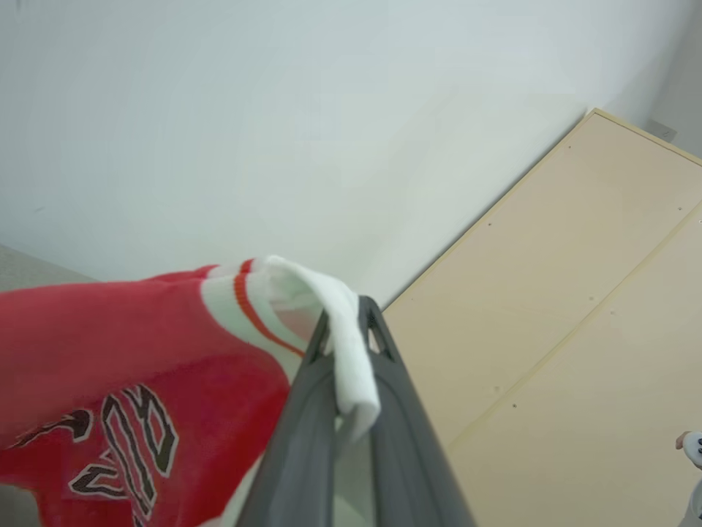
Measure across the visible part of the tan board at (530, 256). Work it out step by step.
Physical size ≈ 55.4 cm
Edge pixels: (488, 212), (586, 315)
Apparent size = √((586 - 488)² + (315 - 212)²) = 142 px
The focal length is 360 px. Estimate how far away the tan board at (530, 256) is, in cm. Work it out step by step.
Distance = focal length · physical size / apparent size = 360 · 55.4 / 142 = 140.5 cm
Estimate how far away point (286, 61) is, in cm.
71.8
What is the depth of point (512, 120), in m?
1.359
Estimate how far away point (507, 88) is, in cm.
121.4
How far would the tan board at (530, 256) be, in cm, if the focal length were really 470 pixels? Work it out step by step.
Distance = focal length · physical size / apparent size = 470 · 55.4 / 142 = 183.4 cm
